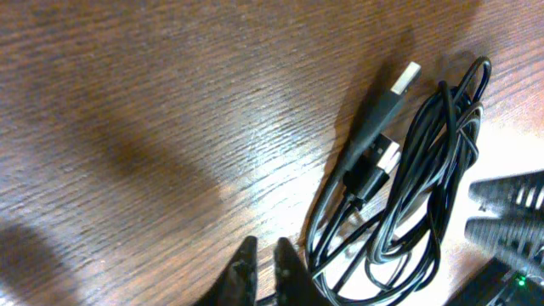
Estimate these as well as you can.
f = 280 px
Let me know the depth of point (438, 211). Measure in cm. A rough figure will do.

15cm

Is point (184, 219) nearer than 17cm to the camera or not? (Y/N)

Y

whats closer to the camera point (363, 18) or point (36, 279)

point (36, 279)

Range to point (193, 155) in cm? A rough figure will do.

9cm

How far from the camera would you say point (360, 18) is in cm? A rough figure will do.

10cm

Any idea how far point (36, 279) is from point (360, 18) in cm? A rough figure will do.

13cm

Range to point (250, 109) in cm? A rough figure will do.

9cm

